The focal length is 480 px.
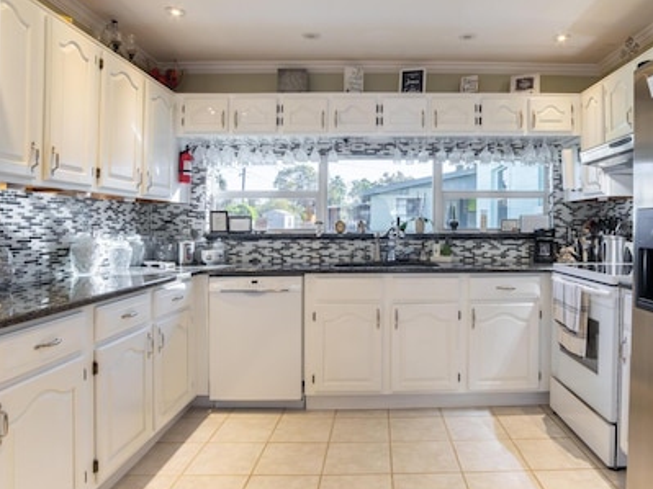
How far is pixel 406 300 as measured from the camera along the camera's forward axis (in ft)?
10.5

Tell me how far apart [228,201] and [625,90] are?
2916mm

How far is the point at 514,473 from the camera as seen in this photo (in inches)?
89.2

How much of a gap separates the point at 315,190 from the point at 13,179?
213 centimetres

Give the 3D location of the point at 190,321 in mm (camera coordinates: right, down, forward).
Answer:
(-849, 496, 3177)

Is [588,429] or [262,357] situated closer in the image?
[588,429]

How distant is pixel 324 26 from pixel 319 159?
1.02 meters

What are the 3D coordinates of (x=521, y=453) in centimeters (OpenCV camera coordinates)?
(106, 114, 247)

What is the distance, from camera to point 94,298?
204cm

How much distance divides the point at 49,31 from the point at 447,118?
7.72 ft

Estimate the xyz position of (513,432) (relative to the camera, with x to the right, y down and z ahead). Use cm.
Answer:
(112, 113, 275)

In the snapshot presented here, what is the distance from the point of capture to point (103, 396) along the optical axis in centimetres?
215

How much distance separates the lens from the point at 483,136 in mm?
3487

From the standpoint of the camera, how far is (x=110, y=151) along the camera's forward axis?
280 cm

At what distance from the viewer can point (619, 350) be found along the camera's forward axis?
7.26 ft

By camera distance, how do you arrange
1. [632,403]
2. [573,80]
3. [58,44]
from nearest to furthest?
[632,403]
[58,44]
[573,80]

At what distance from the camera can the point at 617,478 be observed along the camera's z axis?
2.17 metres

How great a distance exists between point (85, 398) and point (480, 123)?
2890 mm

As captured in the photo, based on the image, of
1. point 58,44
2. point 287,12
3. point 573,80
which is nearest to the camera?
point 58,44

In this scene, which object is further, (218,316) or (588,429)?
(218,316)

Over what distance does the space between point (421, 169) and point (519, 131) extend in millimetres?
815

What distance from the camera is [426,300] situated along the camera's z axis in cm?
318
